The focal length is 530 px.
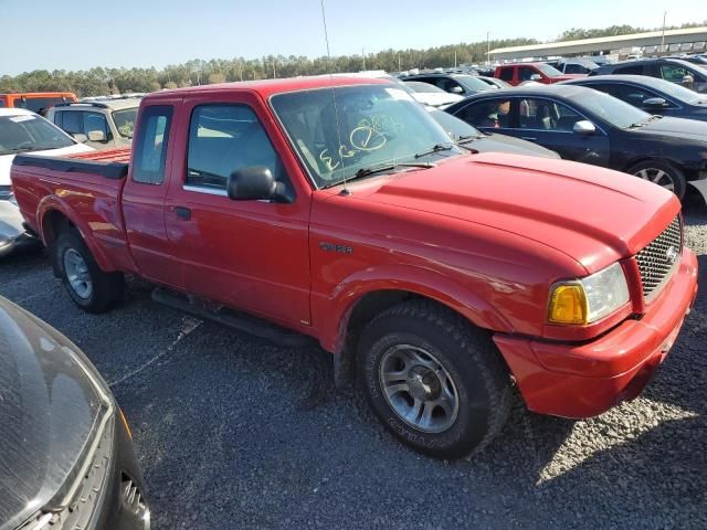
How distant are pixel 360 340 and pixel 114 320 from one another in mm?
2897

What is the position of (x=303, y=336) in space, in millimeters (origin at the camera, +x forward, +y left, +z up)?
(3299, 310, -440)

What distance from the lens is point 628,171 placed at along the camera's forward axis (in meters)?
6.55

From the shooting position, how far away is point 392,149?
132 inches

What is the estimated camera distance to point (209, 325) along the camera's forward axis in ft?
14.8

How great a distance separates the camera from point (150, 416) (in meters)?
3.37

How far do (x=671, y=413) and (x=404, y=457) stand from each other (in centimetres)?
150

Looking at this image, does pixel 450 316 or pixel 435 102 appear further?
pixel 435 102

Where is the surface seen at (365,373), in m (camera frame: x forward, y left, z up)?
(2.92, -0.06, -0.59)

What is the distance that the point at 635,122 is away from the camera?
693 cm

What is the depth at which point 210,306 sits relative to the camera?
12.7 feet

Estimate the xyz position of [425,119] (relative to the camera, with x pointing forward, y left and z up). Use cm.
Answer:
(381, -52, 103)

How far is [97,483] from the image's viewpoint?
6.26ft

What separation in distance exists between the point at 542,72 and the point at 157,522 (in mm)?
18609

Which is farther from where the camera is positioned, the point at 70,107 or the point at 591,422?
the point at 70,107

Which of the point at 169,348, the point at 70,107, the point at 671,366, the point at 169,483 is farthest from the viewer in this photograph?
the point at 70,107

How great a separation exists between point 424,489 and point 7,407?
1835mm

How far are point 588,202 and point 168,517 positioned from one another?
8.42ft

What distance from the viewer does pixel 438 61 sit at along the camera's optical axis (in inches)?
2315

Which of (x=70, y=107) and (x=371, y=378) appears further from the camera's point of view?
(x=70, y=107)

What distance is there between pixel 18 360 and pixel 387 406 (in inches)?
68.6

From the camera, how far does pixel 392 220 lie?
2570mm

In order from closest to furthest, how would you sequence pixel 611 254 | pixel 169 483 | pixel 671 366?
pixel 611 254 < pixel 169 483 < pixel 671 366
